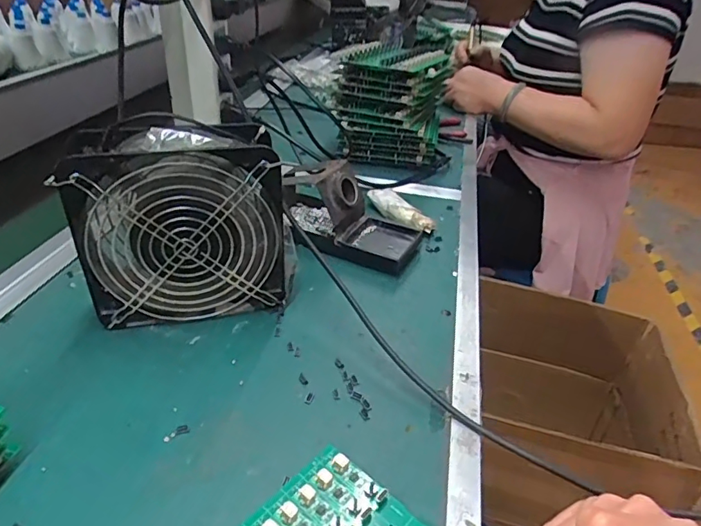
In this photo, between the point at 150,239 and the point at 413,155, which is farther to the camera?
the point at 413,155

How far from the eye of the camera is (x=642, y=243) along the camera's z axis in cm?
200.2

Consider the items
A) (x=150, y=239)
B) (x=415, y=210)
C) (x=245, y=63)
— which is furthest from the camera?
(x=245, y=63)

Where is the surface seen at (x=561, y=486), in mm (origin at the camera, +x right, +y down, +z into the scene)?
(305, 323, 716)

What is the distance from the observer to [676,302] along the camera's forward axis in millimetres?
1755

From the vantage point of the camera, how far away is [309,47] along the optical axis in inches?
50.62

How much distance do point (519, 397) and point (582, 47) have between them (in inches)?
29.43

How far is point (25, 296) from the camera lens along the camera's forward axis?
418 mm

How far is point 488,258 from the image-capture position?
42.95 inches

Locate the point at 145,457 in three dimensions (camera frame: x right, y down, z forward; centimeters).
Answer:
(-12.9, 12.3, 31.3)

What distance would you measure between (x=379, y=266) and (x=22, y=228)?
35.8 centimetres

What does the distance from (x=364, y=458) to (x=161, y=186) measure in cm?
23.2

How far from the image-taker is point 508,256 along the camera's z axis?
1.062 m

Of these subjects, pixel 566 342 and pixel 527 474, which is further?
pixel 566 342

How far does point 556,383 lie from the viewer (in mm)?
1100

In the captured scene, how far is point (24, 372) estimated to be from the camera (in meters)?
0.368

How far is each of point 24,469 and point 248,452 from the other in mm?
135

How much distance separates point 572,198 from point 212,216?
0.807 m

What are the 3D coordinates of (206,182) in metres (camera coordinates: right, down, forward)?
(-0.103, -0.058, 0.357)

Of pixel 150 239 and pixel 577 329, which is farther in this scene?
pixel 577 329

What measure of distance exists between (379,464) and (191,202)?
223 mm

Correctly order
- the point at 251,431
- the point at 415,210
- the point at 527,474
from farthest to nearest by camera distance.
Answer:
the point at 527,474 → the point at 415,210 → the point at 251,431

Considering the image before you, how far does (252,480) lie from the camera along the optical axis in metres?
0.308
